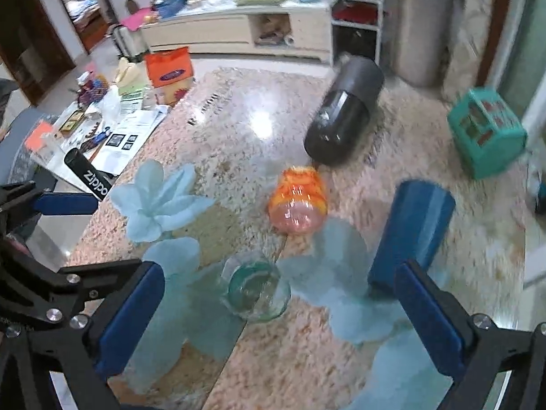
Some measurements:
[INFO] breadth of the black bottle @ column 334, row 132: 7 cm
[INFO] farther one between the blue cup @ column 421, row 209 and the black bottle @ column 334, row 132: The black bottle
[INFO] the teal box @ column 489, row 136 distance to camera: 26 cm
